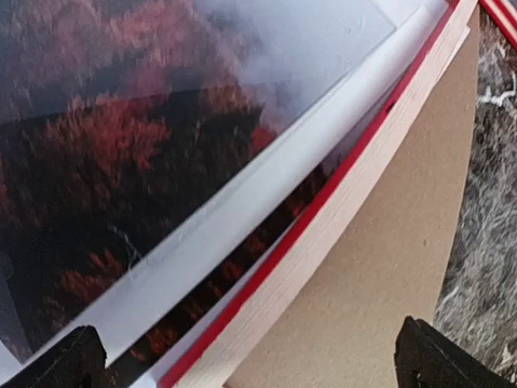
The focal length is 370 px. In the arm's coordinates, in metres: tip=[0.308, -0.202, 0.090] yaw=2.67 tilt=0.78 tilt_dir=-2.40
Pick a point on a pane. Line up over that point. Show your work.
Pane: pixel (113, 49)
Where the gripper would land: (199, 316)
Error right in the image ≈ -0.048 m
Error up in the image ≈ 0.130 m
Image right, in the arm's axes = (cos(yaw), sin(yaw)) = (cos(2.67), sin(2.67)) = (-0.891, 0.454)
Image up, in the arm's axes = (-sin(yaw), cos(yaw)) = (-0.454, -0.891)
Move = error right * image right + error up * image up = -0.048 * (-0.891, 0.454) + 0.130 * (-0.454, -0.891) = (-0.016, -0.138) m
Target = tip + move = (0.308, -0.202) + (-0.016, -0.138) = (0.292, -0.340) m
Length of the move = sqrt((-0.016)^2 + (-0.138)^2) = 0.139 m
Lined up to begin with (within 0.02 m)? 0.139 >= 0.02, so no
